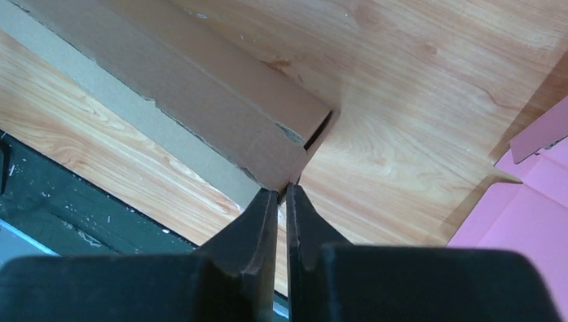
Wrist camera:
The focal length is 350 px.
Q1. From the camera's point of view, is point x=134, y=143 or point x=344, y=131 farther away?
A1. point x=134, y=143

Q2. Could you estimate how far point x=5, y=187 is from the camera, in metres?
A2. around 0.409 meters

Q3. depth of point x=395, y=9
Use metres.
A3. around 0.238 meters

Q4. What is the distance between point x=5, y=187 and point x=183, y=233, measured point to point, in metres?
A4. around 0.237 meters

Q5. Say the depth of point x=289, y=4. Use metres.
A5. around 0.256 meters

Q6. is point x=183, y=233 more distant from the lens than point x=406, y=237
Yes or no?
A6. yes

